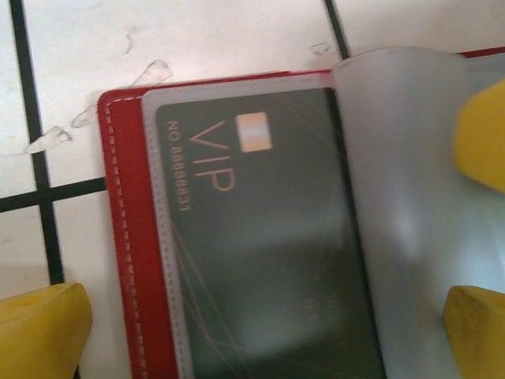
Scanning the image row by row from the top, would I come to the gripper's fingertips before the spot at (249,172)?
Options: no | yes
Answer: no
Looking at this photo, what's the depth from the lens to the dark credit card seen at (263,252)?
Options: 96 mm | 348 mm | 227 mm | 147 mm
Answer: 96 mm
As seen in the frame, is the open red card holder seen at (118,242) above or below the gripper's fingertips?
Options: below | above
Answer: above
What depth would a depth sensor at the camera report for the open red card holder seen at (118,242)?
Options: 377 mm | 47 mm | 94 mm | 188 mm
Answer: 94 mm
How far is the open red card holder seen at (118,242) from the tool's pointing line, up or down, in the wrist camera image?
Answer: up by 14 mm
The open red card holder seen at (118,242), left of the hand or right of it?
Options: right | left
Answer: left
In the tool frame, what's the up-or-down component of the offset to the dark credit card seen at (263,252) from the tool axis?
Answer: up by 10 mm
